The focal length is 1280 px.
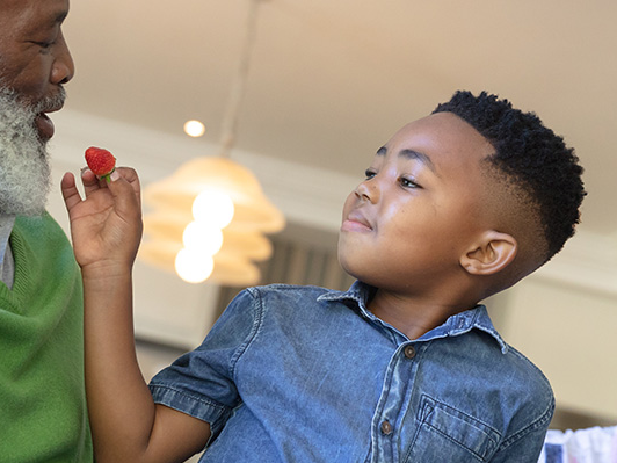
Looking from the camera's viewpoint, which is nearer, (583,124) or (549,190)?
(549,190)

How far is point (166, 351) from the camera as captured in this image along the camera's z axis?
6.80 metres

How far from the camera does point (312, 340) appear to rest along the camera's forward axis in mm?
1340

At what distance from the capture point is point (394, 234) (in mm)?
1373

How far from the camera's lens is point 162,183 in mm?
4446

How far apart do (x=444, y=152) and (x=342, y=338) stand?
9.2 inches

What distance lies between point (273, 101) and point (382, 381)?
14.6ft

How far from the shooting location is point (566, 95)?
201 inches

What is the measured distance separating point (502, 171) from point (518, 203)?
42mm

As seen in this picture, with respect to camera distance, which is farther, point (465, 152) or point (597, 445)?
point (597, 445)

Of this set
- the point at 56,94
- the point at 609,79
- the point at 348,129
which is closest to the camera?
the point at 56,94

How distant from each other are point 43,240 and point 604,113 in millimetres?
4123

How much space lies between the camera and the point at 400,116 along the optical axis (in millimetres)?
5610

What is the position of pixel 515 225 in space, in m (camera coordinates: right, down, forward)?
(0.23, -0.01, 1.43)

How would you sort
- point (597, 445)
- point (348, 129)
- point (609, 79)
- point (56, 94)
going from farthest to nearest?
1. point (348, 129)
2. point (609, 79)
3. point (597, 445)
4. point (56, 94)

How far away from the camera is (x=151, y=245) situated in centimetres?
454

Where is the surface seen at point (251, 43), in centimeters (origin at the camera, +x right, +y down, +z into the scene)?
(-23, -74, 503)

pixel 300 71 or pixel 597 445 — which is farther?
pixel 300 71

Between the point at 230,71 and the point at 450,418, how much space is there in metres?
4.20

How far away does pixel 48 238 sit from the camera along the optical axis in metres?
1.40

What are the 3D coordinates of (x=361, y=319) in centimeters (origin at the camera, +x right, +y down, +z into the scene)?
(6, 9, 137)

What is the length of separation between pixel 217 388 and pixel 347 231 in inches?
8.7

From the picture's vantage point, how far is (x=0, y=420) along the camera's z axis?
1121 millimetres
